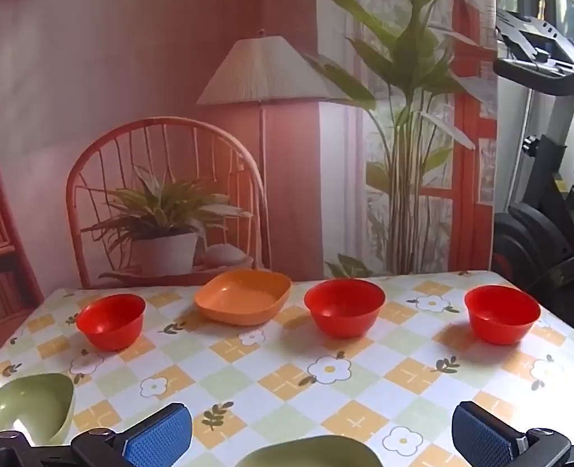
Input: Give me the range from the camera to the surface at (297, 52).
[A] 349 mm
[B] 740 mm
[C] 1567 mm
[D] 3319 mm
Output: [B] 740 mm
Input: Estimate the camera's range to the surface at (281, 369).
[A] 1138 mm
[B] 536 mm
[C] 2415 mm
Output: [B] 536 mm
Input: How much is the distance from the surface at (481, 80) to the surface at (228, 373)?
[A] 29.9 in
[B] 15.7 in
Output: [A] 29.9 in
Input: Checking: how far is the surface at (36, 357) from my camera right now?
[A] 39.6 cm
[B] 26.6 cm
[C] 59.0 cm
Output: [C] 59.0 cm
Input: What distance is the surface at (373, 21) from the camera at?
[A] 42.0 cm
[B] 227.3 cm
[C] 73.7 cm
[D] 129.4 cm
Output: [C] 73.7 cm
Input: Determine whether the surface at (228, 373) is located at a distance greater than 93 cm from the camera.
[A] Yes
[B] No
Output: [B] No
